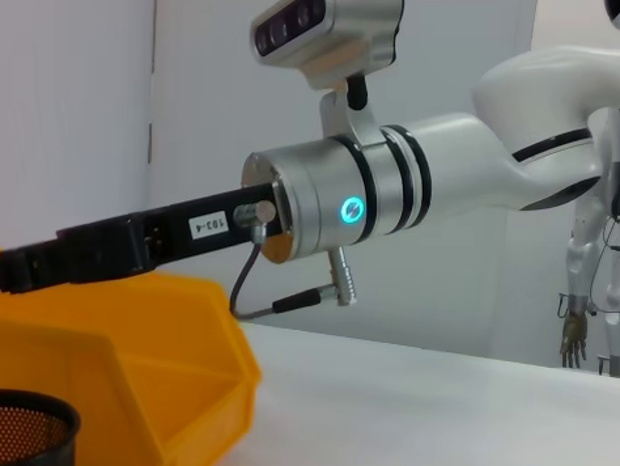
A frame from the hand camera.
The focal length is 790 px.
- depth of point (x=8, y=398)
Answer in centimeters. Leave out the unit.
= 37.4
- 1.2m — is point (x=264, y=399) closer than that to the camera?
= Yes.
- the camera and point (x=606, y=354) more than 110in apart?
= No.
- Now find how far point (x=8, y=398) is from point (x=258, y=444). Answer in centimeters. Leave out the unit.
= 23.7
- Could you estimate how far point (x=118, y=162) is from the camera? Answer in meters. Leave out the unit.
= 0.853
